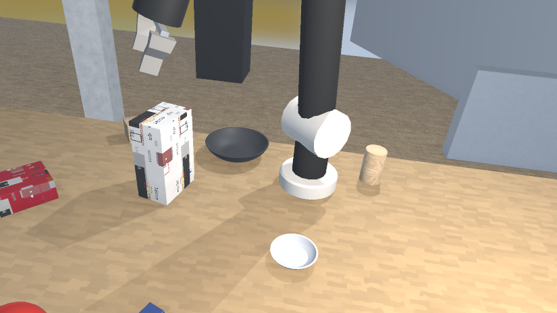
**In terms of distance to the camera, which is greater: the bowl at pixel [237, 144] or the box at pixel [163, 151]?**
bowl

**I'd like the distance from the camera to the cylinder at pixel [373, 164]. Give it in millimetres.**
787

**Of the surface at [360, 213] and the surface at [356, 143], which sits deeper in the scene?**
surface at [356, 143]

